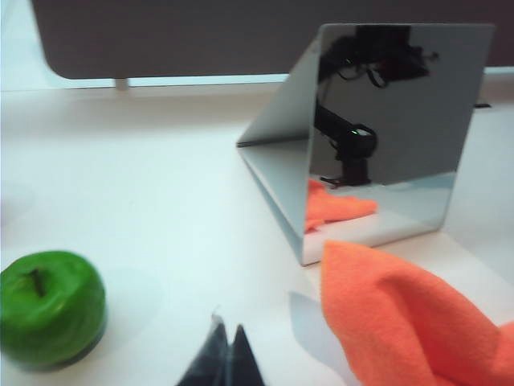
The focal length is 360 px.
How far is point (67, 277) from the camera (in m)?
0.268
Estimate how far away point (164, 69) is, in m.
0.590
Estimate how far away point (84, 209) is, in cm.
40.4
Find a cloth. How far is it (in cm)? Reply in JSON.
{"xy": [401, 313], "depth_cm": 25.1}
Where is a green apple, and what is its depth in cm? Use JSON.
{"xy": [50, 307], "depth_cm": 25.1}
